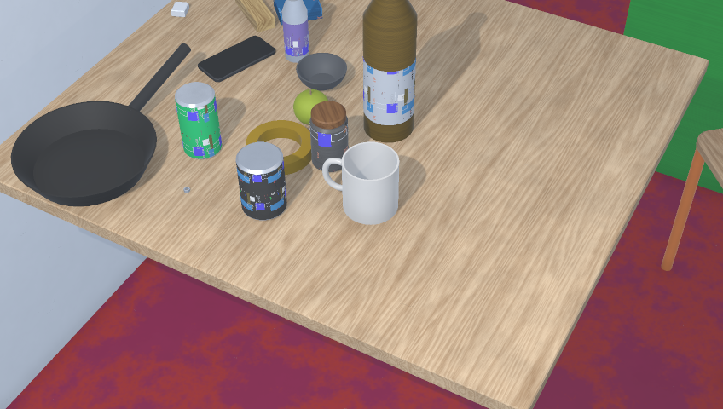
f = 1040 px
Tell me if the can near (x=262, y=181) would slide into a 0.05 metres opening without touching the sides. no
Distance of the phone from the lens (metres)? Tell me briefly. Around 1.96 metres.
